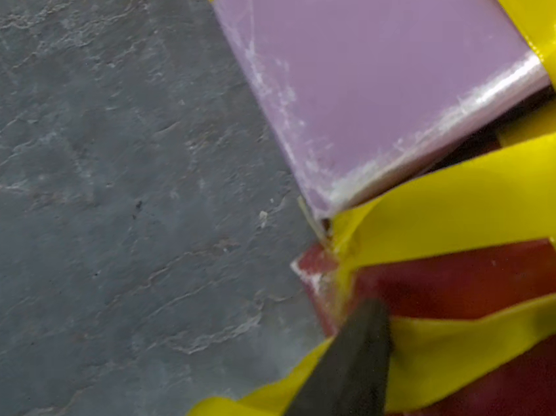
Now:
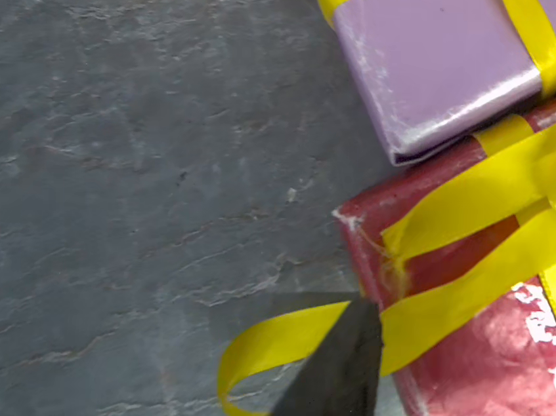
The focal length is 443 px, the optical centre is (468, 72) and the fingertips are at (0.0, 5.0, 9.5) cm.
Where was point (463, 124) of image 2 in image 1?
[422, 161]
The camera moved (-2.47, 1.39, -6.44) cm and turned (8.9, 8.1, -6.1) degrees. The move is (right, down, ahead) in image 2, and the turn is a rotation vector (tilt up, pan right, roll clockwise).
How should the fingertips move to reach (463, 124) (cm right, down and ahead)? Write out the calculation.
Same point in image 1: (422, 161)
Lens distortion: small
With the camera's turn undone = (422, 161) rotated by (-8.9, -8.1, 6.1) degrees = (340, 230)
Disparity in x = 340 - 463 = -123 px
Pixels from centre = 340 - 468 = -128 px
Depth = (focal length × move right - pixels from centre × move ahead) / disparity = (443 × (-2.47) - (-128) × (-6.44)) / (-123) = (-1094.21 - 824.32) / (-123) = -1918.53 / (-123) = 15.6 cm
Right of the camera = (x - centre x) × depth / focal length = (463 - 468) × 15.6 / 443 = -0.2 cm
Down from the camera = (y - centre y) × depth / focal length = (124 - 72) × 15.6 / 443 = 1.8 cm
Offset = (right, down, depth) - fingertips = (-0.2, 1.8, 15.6) - (0.0, 5.0, 9.5) = (-0.2, -3.2, 6.1) cm
Between the fingers? no
